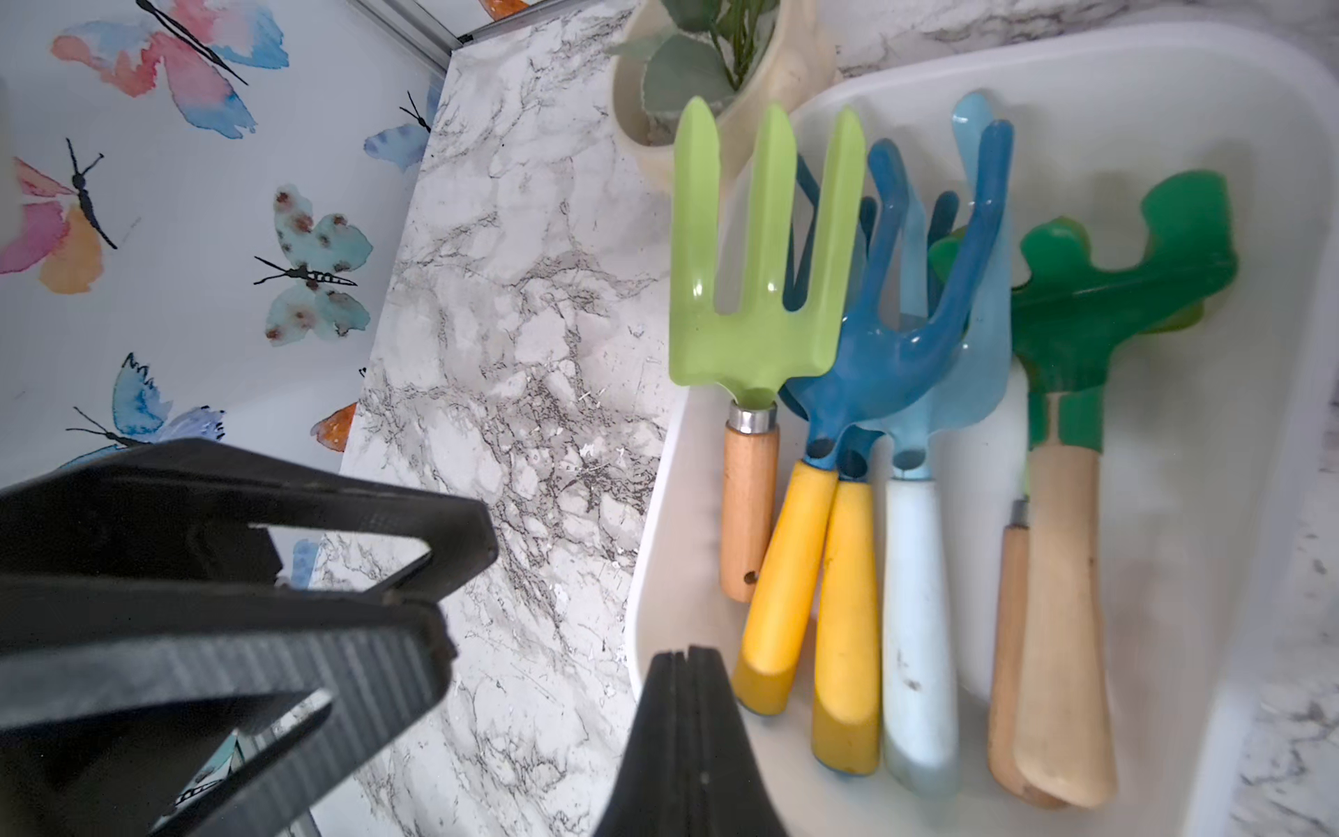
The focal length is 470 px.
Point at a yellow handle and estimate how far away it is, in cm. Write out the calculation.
Pixel: (783, 597)
Edge pixels: (758, 582), (813, 596)
Span in the image = √((813 − 758)² + (596 − 582)²) = 57 px
Real span ≈ 2.0 cm
Distance = focal length × real span / span in the image = 470 × 2.0 / 57 = 16.5 cm
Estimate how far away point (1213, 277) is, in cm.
13.3
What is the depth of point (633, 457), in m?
0.28
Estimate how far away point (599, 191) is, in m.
0.33
